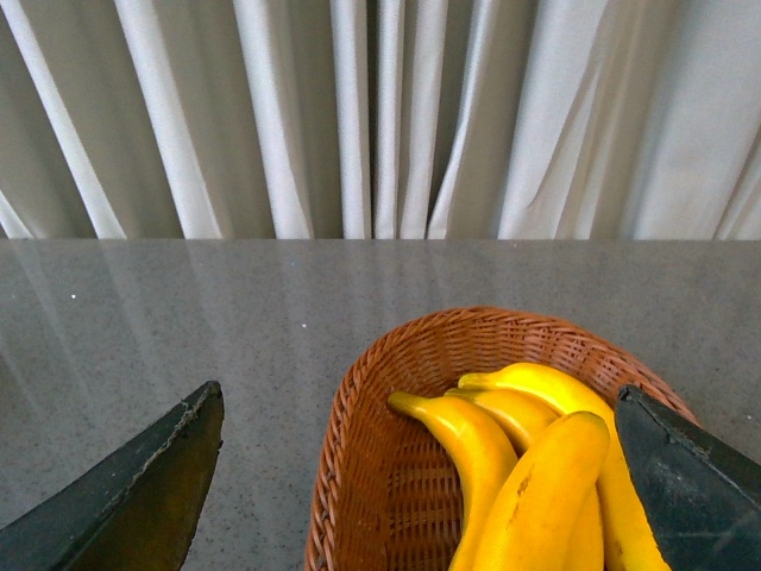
| Up/down (gripper camera) from the tool axis to the wicker basket at column 387, row 502 | down |
| lateral move to align with the wicker basket at column 387, row 502 | left: 4 mm |
| the wicker basket at column 387, row 502 depth along approach from fingertips | 127 mm |
